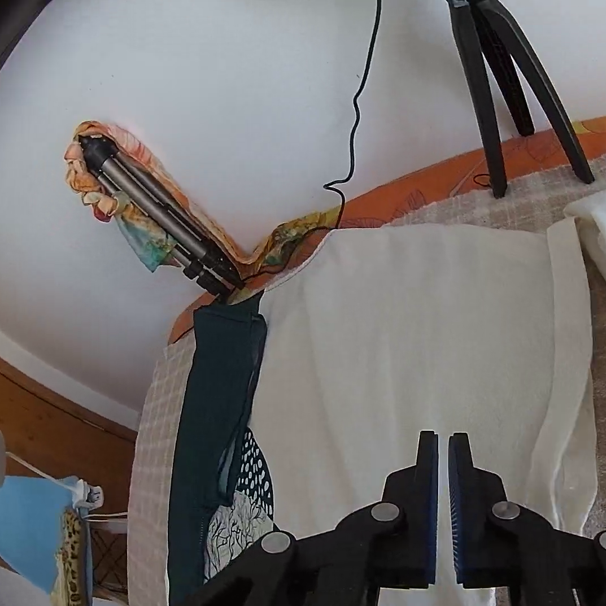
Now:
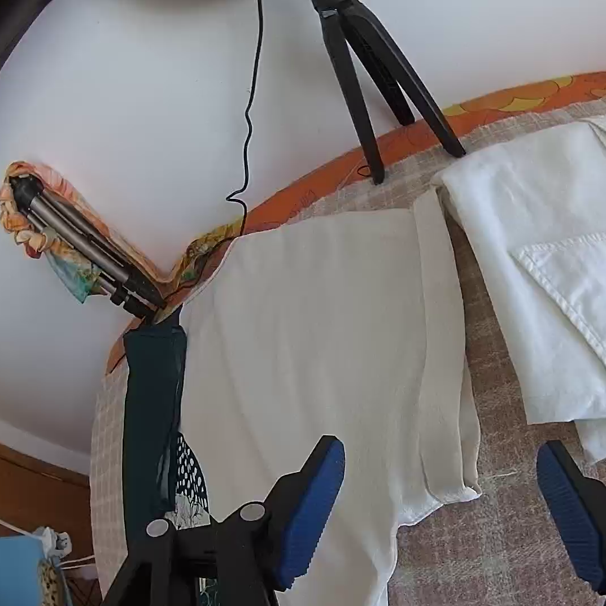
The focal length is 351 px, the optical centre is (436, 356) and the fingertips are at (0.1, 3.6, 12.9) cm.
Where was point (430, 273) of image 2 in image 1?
[562, 313]
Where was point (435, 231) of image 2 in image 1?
[571, 267]
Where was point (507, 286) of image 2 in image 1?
out of view
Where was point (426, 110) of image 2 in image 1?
[559, 125]
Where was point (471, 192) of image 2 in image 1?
out of view
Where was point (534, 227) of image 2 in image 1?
out of view
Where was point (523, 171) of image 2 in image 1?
out of view
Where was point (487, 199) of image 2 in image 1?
out of view
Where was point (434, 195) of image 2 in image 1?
[573, 226]
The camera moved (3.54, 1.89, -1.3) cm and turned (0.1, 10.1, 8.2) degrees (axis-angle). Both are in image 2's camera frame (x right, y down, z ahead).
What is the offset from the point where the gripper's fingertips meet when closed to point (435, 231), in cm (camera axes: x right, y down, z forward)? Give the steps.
In image 1: (571, 267)
Lens distortion: too large to triangulate
Depth by eye ≈ 20.0 cm
Right of the camera ≈ -0.1 cm
Down from the camera ≈ -7.4 cm
Offset = (right, down, depth) − fingertips = (-0.1, -7.4, 20.0) − (0.1, 3.6, 12.9) = (-0.2, -11.0, 7.1) cm
Between the fingers? no
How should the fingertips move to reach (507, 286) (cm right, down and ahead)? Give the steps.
In image 1: out of view, so can't triangulate
Depth by eye ≈ 13.9 cm
Right of the camera = (x − centre x) × depth ÷ focal length = (507 − 436) × 13.9 ÷ 351 = 2.8 cm
Down from the camera = (y − centre y) × depth ÷ focal length = (286 − 356) × 13.9 ÷ 351 = -2.8 cm
Offset = (right, down, depth) − fingertips = (2.8, -2.8, 13.9) − (0.1, 3.6, 12.9) = (2.7, -6.4, 1.0) cm
Between the fingers? no
